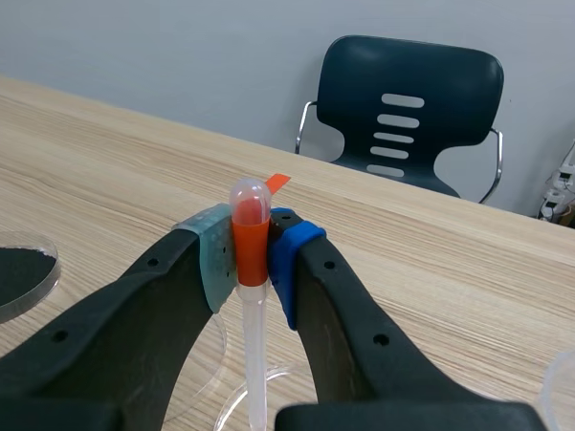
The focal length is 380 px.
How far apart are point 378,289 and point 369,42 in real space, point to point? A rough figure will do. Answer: 803 mm.
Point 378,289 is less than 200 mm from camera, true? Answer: No.
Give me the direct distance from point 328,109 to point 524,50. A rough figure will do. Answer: 689 mm.
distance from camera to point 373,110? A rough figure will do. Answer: 958 mm.
